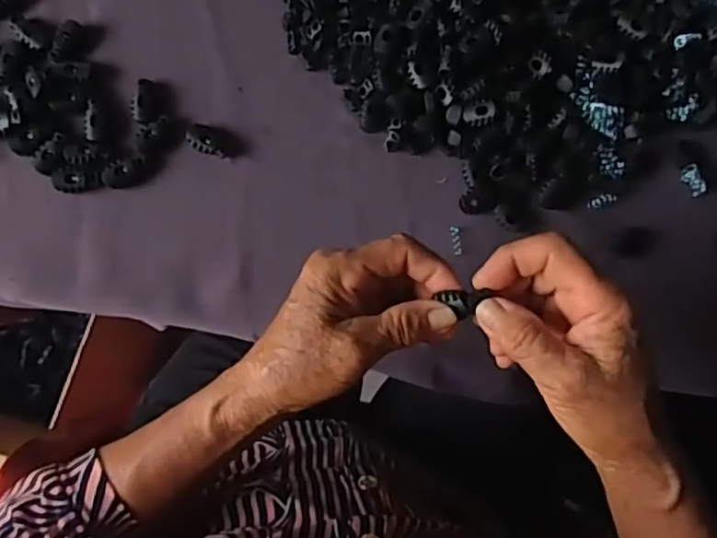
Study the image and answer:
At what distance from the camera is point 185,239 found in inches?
16.04

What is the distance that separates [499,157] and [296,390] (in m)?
0.216

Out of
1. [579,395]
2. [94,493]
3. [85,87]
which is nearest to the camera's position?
[579,395]

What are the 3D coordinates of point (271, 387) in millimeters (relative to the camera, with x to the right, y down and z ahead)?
(-42, 57, 297)

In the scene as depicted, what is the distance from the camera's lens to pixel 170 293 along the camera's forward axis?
404 millimetres

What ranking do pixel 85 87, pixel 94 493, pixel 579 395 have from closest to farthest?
pixel 579 395 < pixel 94 493 < pixel 85 87

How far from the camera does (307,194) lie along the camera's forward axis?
41.2 centimetres

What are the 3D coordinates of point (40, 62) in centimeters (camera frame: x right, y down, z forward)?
(-20.3, -13.2, 39.8)

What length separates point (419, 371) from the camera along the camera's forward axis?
0.430m

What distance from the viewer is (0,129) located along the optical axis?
0.391 meters

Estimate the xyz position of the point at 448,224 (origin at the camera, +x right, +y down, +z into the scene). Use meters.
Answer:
(0.061, -0.030, 0.421)

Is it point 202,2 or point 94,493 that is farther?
point 202,2

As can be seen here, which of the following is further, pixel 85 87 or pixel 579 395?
pixel 85 87

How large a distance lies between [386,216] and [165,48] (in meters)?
0.184

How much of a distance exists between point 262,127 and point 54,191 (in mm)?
139

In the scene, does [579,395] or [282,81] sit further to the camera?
[282,81]

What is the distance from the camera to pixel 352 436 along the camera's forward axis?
0.458 metres

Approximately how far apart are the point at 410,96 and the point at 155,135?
0.555 ft

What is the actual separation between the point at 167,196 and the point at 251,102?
84 millimetres

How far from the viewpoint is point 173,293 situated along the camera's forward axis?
0.405 meters

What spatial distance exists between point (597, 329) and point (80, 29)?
1.197 feet

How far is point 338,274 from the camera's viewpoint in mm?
299

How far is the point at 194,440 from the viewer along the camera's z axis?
0.311 m
